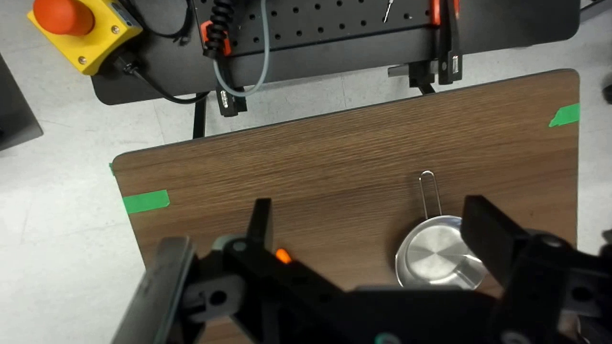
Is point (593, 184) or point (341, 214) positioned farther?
point (593, 184)

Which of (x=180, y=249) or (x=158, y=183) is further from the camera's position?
(x=158, y=183)

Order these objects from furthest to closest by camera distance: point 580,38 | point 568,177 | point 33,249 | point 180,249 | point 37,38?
point 33,249 > point 580,38 > point 37,38 > point 568,177 > point 180,249

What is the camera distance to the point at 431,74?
45.9 cm

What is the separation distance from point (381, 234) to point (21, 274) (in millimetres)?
1363

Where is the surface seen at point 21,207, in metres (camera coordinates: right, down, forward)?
(-0.951, 0.118, 1.178)

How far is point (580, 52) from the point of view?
1153mm

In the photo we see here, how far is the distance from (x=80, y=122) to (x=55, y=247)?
46.6 cm

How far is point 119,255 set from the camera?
125.1 cm

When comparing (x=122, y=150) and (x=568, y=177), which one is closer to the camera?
(x=568, y=177)

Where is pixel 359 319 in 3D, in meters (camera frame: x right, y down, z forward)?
(0.012, 0.032, 0.077)

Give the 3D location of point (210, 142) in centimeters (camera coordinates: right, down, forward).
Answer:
(-12.5, -4.0, 46.3)

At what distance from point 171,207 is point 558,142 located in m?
0.546

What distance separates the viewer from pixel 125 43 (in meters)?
0.393

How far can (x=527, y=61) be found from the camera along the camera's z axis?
45.23 inches

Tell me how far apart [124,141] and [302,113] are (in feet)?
1.913

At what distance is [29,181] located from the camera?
115.4 cm

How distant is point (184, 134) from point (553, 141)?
0.986 metres

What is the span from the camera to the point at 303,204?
49.3cm

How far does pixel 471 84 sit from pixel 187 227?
3.399 ft

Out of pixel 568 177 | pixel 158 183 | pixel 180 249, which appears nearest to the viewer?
pixel 180 249

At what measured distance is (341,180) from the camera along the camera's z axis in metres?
0.488

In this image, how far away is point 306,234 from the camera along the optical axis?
505mm
